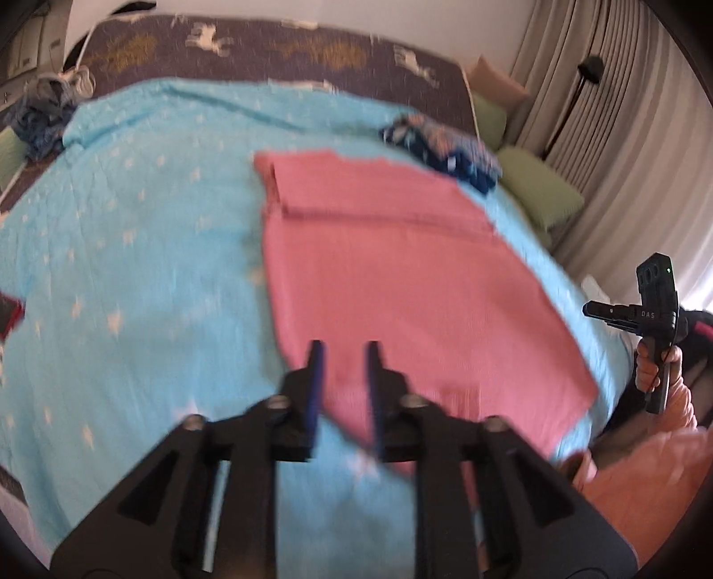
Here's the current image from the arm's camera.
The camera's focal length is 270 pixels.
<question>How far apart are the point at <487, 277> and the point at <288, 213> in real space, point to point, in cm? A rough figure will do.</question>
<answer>24</answer>
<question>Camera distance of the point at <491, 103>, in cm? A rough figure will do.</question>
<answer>105</answer>
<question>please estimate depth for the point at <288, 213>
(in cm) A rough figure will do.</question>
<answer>28</answer>
